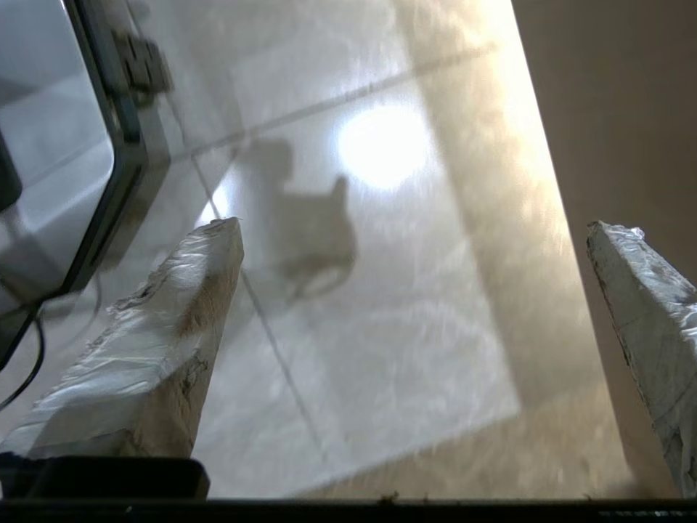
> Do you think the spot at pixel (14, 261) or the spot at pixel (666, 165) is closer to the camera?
the spot at pixel (666, 165)
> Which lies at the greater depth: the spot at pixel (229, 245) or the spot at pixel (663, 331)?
the spot at pixel (229, 245)
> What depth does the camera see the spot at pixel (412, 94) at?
around 66.8 centimeters
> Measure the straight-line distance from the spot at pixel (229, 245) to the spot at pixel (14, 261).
around 45.7 centimeters
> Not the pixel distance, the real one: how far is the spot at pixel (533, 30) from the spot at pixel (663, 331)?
around 42.6 centimeters
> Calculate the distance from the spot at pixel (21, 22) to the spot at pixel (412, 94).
around 44.9 centimeters
